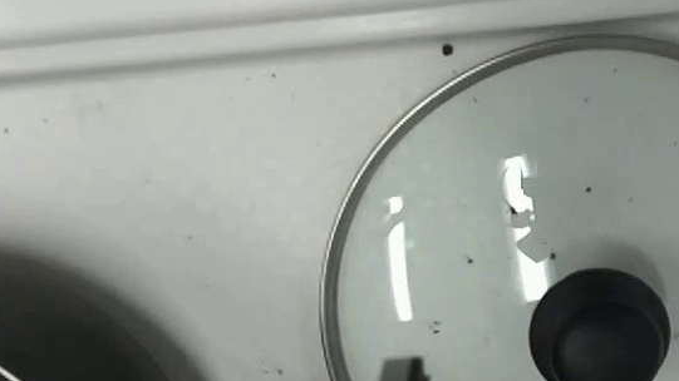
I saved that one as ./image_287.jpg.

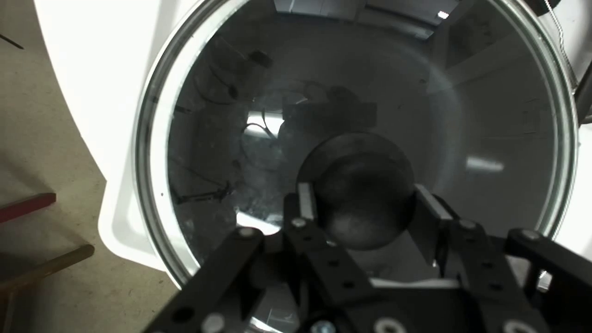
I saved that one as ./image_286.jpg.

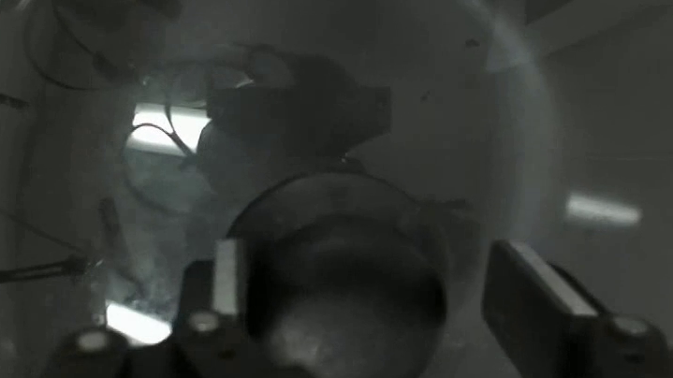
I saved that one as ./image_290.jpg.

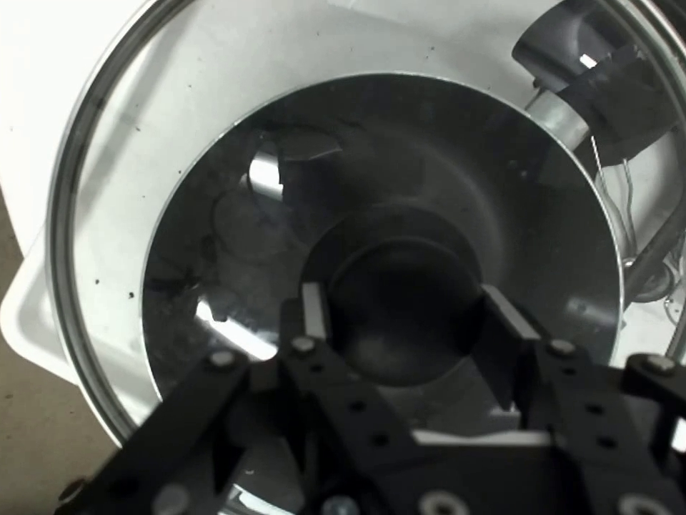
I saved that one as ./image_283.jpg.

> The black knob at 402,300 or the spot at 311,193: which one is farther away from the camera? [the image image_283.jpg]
the spot at 311,193
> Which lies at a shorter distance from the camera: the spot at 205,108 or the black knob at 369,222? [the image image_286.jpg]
the black knob at 369,222
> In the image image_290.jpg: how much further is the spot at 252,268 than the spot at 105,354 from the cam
5.3 centimeters
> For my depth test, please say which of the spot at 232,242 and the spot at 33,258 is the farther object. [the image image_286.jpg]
the spot at 33,258
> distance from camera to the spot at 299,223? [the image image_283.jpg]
20.0 centimeters
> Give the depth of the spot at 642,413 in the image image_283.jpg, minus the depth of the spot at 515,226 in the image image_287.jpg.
-28.4 centimeters
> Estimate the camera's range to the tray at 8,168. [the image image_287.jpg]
44.1 centimeters
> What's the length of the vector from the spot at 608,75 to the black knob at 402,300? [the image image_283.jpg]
16.8 centimeters
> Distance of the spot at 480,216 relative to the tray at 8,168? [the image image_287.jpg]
20.9 centimeters
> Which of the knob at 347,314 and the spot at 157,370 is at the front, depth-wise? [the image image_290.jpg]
the spot at 157,370
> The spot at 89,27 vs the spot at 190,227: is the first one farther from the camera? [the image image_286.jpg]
yes
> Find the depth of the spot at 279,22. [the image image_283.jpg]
33.7 centimeters
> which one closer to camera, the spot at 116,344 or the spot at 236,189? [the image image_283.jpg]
the spot at 236,189
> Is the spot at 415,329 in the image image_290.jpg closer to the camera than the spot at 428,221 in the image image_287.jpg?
yes
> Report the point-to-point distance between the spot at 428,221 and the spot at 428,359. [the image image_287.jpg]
6.6 centimeters
